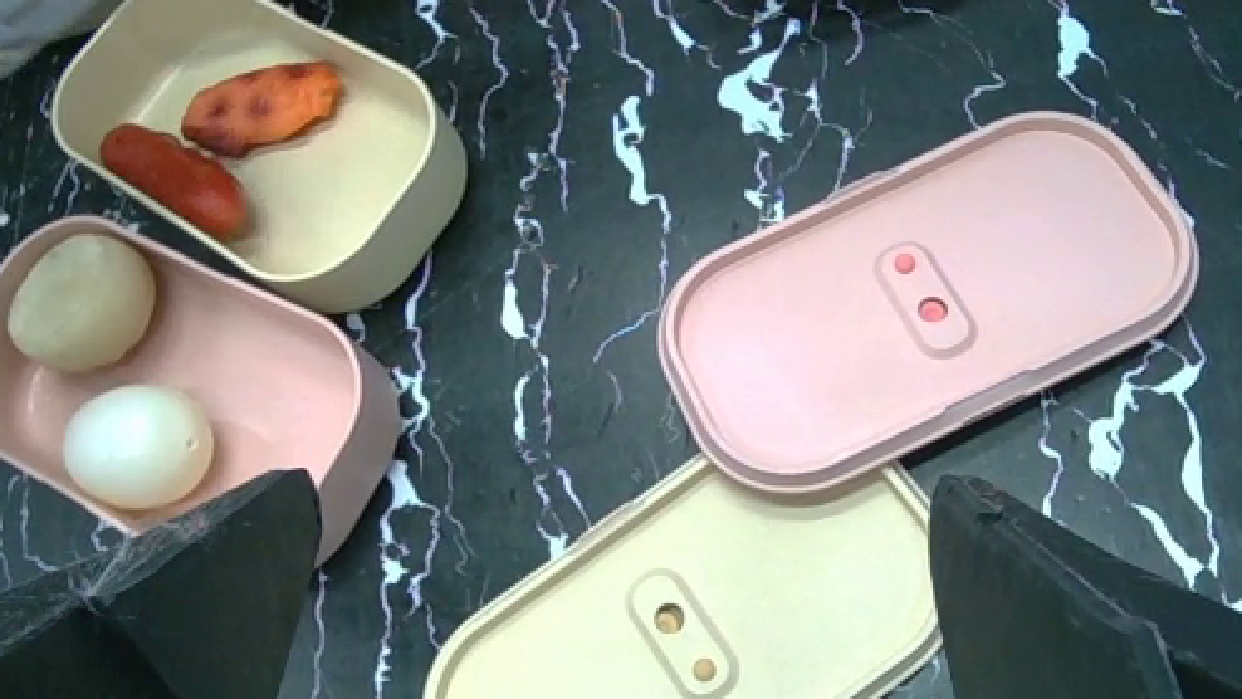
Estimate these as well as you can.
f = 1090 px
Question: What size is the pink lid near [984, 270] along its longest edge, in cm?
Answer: That's around 18.6 cm.

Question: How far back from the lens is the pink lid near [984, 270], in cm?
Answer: Approximately 38.8 cm.

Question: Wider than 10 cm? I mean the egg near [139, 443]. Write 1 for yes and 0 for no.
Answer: 0

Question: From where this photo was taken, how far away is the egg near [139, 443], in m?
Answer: Its depth is about 0.399 m.

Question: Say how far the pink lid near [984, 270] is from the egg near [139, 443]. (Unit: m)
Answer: roughly 0.314 m

